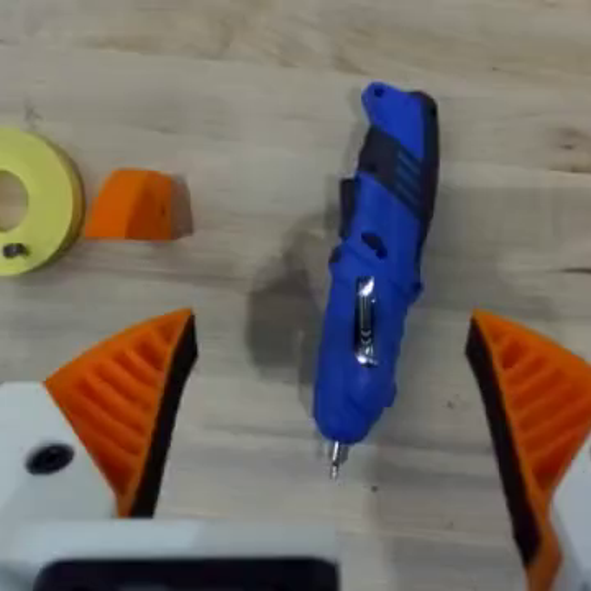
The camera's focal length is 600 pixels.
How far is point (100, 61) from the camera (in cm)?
36.5
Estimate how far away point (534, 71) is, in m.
0.360
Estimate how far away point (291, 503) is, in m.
0.381
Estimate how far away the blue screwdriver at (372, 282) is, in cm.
34.7
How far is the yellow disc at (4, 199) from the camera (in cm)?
35.5
